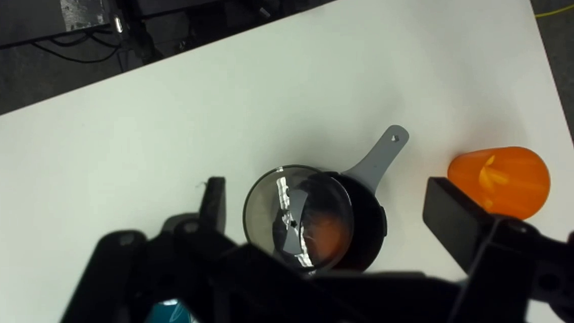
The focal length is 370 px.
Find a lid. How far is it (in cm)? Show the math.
Pixel: (297, 215)
Endpoints: (248, 195), (351, 236)
Apparent span = sqrt((351 - 248)^2 + (236 - 195)^2) = 111 px
True span: about 11.2 cm
Depth = focal length * true span / apparent span = 370 * 11.2 / 111 = 37.3 cm
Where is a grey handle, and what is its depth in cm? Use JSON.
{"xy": [366, 172], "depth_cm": 38.1}
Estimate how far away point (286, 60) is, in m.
0.452
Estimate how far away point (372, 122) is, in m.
0.458
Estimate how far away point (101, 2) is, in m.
0.447
